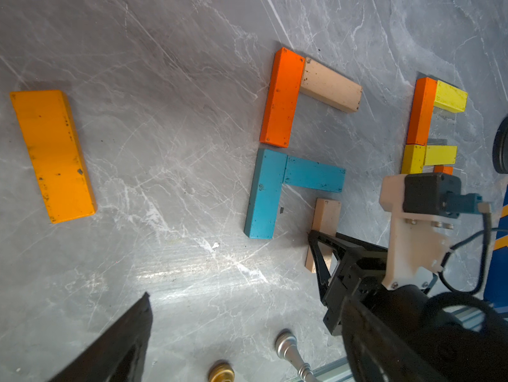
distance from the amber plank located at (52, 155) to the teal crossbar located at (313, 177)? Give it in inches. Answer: Best guess: 9.3 in.
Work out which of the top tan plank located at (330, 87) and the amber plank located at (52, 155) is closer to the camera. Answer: The amber plank sits closer.
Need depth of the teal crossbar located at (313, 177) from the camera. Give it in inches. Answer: The camera is 9.8 in from the teal crossbar located at (313, 177).
